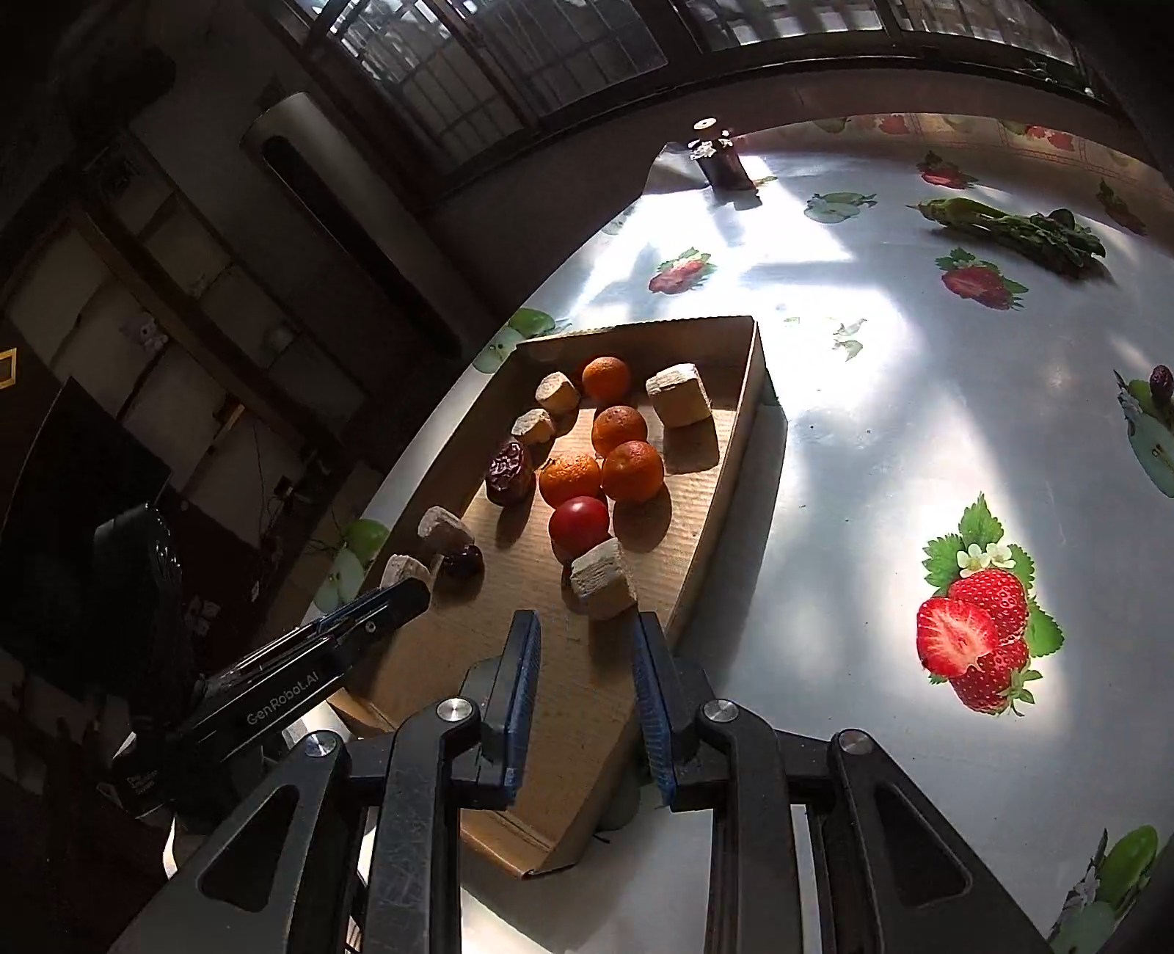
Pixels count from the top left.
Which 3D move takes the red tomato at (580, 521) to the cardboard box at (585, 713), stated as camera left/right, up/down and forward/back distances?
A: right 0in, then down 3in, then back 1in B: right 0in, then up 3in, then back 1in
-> A
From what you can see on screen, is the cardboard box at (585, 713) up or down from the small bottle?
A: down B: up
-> A
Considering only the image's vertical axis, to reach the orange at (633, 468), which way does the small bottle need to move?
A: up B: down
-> B
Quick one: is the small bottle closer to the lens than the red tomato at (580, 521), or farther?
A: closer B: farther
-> B
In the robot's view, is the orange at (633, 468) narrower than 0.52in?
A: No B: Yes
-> A
